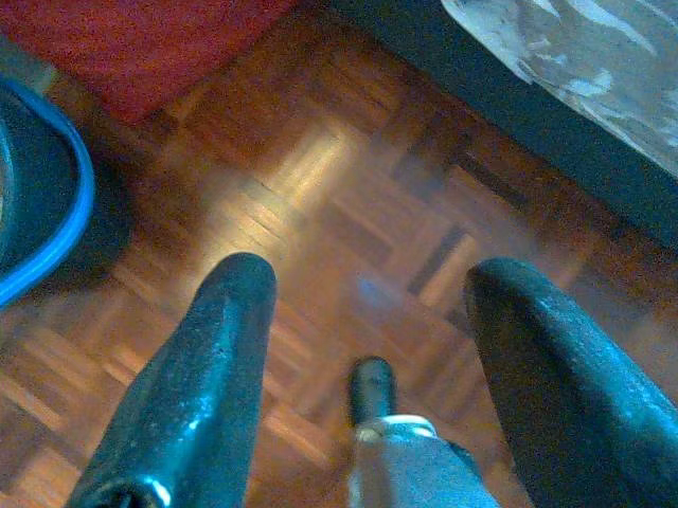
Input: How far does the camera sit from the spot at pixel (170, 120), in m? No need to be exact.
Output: It's about 0.66 m away.
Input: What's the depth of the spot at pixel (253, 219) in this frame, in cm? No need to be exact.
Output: It's roughly 66 cm from the lens.
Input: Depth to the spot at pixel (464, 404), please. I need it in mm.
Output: About 675 mm.
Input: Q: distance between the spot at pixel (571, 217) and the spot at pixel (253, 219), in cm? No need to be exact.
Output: Somewhere around 49 cm.
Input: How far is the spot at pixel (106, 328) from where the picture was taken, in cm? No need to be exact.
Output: Around 66 cm.
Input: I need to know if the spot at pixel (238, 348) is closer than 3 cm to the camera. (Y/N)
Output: N
